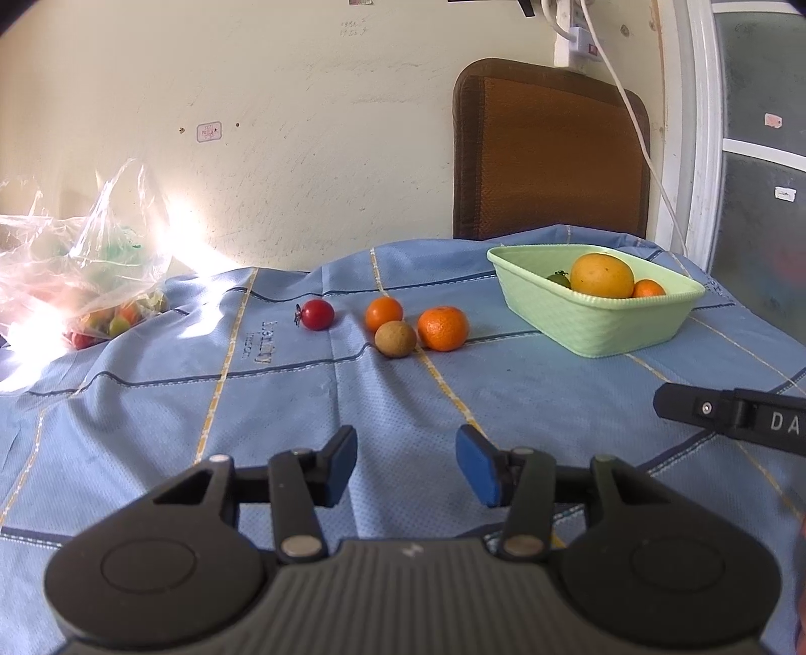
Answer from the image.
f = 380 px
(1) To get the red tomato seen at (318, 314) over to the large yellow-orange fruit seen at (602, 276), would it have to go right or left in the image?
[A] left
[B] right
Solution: B
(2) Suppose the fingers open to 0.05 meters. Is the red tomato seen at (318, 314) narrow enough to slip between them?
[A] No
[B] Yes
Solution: B
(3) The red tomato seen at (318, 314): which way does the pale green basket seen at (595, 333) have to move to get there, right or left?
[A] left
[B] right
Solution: A
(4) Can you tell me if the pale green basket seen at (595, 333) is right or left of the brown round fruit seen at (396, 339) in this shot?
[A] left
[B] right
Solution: B
